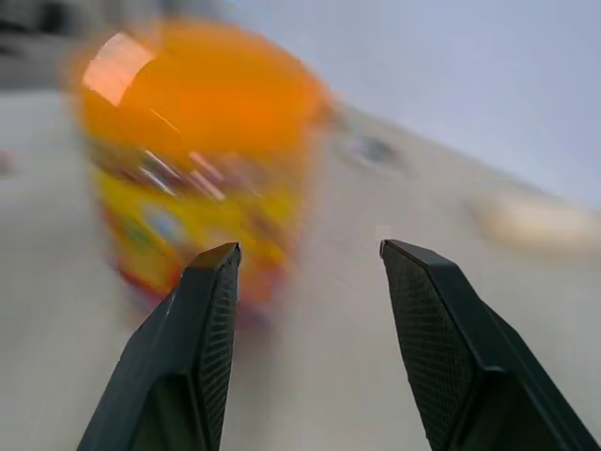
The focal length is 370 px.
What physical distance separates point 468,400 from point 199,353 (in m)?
0.044

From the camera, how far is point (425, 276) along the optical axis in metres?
0.075

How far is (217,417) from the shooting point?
0.231 ft

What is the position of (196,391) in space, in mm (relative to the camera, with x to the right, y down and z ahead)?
(-16, 28, 60)

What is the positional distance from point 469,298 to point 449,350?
1.0cm

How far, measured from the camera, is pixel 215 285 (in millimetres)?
72

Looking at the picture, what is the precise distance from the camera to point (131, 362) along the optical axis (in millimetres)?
60

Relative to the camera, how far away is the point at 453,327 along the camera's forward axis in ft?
0.206

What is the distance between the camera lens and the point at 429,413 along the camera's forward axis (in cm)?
7.3

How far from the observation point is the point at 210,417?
0.066m

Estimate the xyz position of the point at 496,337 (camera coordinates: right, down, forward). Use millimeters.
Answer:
(33, 19, 60)

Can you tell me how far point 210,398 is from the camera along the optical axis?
0.215 ft

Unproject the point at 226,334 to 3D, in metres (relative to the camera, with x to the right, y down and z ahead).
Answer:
(-0.014, 0.023, 0.076)

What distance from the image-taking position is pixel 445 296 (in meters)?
0.068
